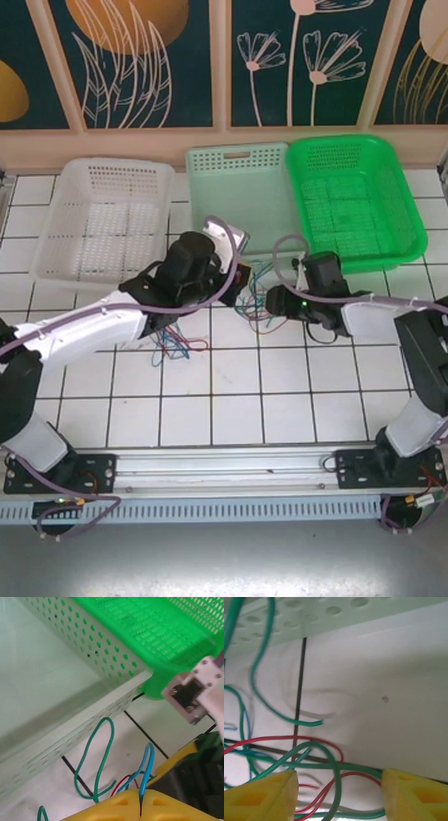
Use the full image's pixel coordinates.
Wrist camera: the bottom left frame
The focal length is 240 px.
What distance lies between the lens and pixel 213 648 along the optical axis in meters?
0.418

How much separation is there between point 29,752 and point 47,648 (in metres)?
0.212

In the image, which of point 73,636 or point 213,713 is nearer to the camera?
point 213,713

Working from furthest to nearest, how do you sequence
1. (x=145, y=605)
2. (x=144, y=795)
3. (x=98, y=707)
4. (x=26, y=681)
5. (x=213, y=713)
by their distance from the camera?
(x=145, y=605) → (x=26, y=681) → (x=98, y=707) → (x=213, y=713) → (x=144, y=795)

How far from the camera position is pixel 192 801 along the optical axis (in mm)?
174

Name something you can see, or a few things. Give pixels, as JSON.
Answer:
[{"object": "blue cable", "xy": [149, 762]}]

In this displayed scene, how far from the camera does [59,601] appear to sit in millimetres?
326

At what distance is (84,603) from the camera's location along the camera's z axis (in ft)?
0.932

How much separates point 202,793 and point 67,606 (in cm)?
27.2

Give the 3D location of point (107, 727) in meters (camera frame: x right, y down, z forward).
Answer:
(-0.005, 0.023, 0.307)

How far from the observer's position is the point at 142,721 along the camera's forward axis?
1.049 ft

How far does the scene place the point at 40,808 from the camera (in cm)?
24.5

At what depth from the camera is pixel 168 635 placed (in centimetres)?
42.2

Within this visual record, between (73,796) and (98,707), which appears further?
(73,796)

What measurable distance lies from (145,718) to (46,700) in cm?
13.0

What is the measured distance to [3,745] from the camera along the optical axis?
0.276 meters

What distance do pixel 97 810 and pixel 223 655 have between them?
0.134m

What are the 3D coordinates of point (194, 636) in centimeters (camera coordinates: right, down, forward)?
(15.0, -13.2, 43.1)
